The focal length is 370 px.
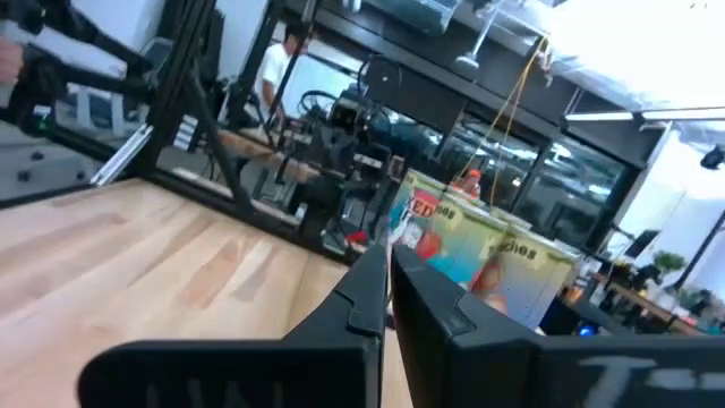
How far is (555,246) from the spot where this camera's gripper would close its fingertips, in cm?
26.6

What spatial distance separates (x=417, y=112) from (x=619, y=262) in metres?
2.75

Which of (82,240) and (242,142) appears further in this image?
(242,142)

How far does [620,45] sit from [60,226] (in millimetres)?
4782

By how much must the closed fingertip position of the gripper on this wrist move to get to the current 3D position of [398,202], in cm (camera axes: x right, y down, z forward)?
(5.0, -2.2, 47.5)

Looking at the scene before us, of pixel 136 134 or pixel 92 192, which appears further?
pixel 136 134

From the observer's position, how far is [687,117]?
3.92m

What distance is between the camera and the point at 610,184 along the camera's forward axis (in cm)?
477.2

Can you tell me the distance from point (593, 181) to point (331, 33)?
3.82 metres

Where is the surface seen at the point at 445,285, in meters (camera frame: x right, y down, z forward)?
(0.018, 0.017, 0.079)

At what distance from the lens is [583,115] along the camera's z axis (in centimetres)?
462.2

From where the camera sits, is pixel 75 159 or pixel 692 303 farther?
pixel 692 303

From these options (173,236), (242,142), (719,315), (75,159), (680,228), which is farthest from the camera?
(680,228)

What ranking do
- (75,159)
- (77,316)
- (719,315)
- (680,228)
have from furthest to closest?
(680,228) > (719,315) > (75,159) > (77,316)

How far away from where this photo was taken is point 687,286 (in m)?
3.29

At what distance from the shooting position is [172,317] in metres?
0.40

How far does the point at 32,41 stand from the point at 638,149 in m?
5.81

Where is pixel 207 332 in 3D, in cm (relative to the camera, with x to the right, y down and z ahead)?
(-16.4, 13.9, 39.8)

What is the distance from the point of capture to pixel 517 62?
4.50 m

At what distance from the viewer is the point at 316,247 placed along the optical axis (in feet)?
2.54

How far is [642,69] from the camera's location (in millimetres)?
3882

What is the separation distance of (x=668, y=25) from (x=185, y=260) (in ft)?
14.52

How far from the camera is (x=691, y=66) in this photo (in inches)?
139.57

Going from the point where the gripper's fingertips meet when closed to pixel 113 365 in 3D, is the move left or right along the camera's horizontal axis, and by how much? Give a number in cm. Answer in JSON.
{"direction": "left", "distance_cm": 3.4}

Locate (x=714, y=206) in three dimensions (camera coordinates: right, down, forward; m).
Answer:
(3.709, 0.024, 3.826)

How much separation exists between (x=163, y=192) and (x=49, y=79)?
30.3cm

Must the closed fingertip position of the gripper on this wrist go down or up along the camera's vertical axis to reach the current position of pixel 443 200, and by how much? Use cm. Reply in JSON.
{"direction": "up", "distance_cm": 2.3}
